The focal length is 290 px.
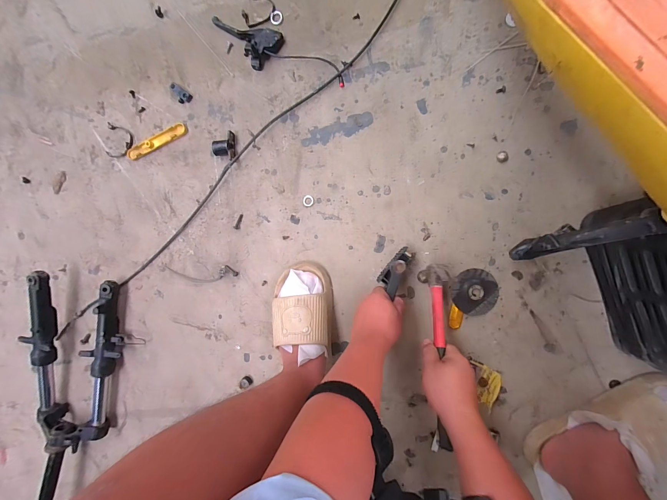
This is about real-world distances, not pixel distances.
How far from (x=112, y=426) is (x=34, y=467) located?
13.69 inches

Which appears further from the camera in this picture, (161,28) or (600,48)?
(161,28)

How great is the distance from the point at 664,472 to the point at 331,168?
2.836 ft

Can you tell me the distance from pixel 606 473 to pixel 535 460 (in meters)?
0.141

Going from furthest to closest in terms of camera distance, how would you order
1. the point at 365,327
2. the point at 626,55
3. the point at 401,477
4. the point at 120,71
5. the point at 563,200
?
the point at 120,71, the point at 401,477, the point at 563,200, the point at 365,327, the point at 626,55

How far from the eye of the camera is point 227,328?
2.092ft

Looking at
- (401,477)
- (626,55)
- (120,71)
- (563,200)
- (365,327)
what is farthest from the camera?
(120,71)

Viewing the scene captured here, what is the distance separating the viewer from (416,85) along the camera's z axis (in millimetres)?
549

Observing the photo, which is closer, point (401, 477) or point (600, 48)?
point (600, 48)

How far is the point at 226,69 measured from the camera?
1.991 feet

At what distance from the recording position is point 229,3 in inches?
23.77

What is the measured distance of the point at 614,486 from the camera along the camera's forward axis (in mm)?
402

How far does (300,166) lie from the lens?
591 millimetres

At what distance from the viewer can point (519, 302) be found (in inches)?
21.43

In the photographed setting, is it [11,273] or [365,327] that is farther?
[11,273]

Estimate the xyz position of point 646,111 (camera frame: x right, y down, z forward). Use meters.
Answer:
(0.284, -0.126, 0.260)

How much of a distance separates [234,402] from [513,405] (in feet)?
1.745

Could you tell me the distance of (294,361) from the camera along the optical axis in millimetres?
494

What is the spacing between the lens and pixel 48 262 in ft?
2.248

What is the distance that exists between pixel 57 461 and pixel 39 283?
1.311ft

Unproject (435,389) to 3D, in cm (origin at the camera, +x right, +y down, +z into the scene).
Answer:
(14.4, 19.7, 40.3)

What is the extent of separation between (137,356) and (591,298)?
3.152 feet

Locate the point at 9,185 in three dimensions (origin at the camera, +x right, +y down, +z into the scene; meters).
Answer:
(-0.799, -0.160, 0.705)
